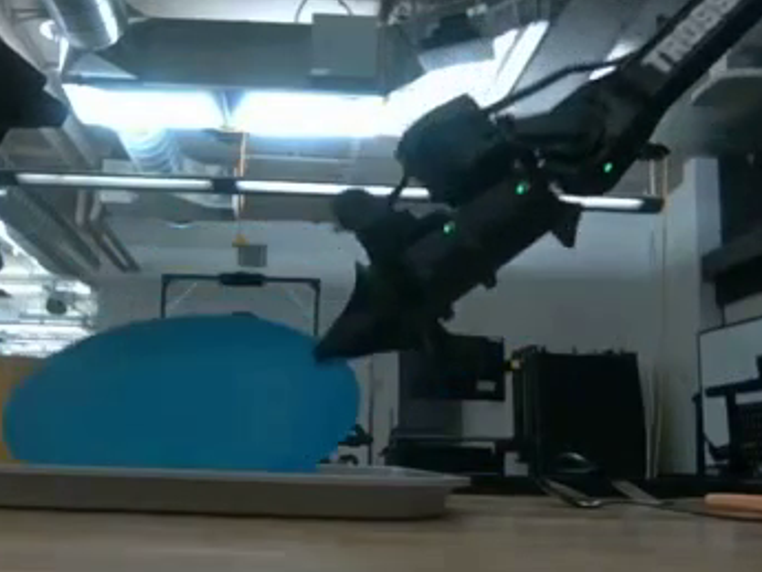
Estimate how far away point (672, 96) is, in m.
0.511
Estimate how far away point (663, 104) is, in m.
0.512
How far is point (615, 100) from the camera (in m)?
0.498
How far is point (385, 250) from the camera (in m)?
0.493
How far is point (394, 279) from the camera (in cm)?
52.8
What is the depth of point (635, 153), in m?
0.533
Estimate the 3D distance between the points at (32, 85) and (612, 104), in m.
0.379
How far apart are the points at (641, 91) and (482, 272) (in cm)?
16.1
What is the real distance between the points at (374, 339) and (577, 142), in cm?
19.9
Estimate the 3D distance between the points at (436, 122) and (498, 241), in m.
0.112
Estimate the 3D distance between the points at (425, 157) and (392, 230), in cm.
11.8
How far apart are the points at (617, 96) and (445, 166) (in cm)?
12.7
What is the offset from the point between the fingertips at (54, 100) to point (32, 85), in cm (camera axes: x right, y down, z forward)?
-0.5, -0.1, -1.7
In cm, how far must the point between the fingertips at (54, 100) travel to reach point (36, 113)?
1.9
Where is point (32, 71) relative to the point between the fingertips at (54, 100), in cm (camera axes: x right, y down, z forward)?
-0.5, -0.7, -1.7
